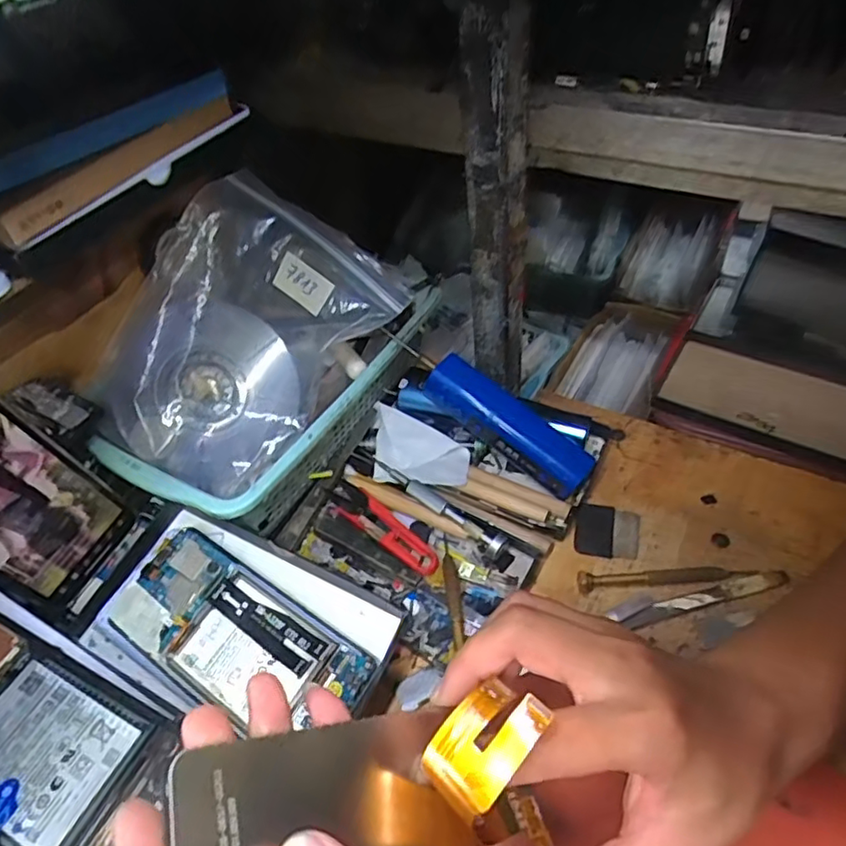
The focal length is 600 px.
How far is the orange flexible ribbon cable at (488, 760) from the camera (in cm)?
22.0
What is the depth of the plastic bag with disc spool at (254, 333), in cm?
40.6
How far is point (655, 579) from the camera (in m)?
0.39
